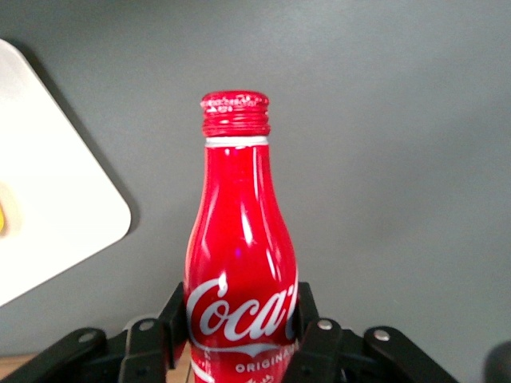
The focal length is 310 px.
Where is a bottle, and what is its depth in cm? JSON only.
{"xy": [240, 265], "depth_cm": 11.4}
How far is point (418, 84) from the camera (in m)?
0.379
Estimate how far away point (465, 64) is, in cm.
37.7
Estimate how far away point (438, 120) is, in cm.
39.1
